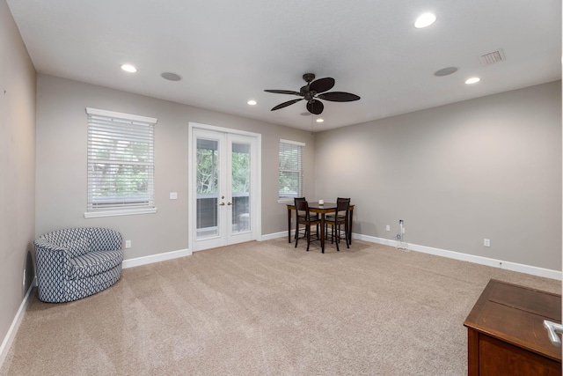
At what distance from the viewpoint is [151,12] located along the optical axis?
2117 millimetres

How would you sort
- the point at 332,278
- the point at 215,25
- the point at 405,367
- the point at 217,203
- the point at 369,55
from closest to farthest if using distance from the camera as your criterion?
the point at 405,367 < the point at 215,25 < the point at 369,55 < the point at 332,278 < the point at 217,203

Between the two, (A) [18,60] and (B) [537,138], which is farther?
(B) [537,138]

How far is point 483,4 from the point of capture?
6.56ft

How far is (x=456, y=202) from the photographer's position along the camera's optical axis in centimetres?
440

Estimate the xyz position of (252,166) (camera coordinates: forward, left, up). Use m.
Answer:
(5.57, 0.62, 0.46)

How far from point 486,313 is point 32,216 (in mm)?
4330

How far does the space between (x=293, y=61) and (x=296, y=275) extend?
2.74 m

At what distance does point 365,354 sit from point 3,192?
9.97 ft

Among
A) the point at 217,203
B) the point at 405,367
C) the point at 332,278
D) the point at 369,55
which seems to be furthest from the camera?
the point at 217,203

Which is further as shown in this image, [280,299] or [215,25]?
[280,299]

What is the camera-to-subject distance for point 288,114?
16.9 ft

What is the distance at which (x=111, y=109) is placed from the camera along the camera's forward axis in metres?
3.71

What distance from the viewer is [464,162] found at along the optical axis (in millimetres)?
4281

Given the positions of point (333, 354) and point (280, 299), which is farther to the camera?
point (280, 299)

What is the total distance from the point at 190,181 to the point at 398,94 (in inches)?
147

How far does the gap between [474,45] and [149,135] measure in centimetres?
435

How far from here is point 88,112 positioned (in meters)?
3.51

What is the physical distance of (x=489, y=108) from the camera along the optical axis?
400cm

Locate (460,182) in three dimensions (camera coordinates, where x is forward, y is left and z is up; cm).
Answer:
(434, -303, 9)

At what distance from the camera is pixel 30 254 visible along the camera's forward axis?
9.57 feet

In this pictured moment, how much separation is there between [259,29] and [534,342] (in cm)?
277

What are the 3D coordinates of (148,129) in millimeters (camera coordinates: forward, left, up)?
(4066, 2115, 936)
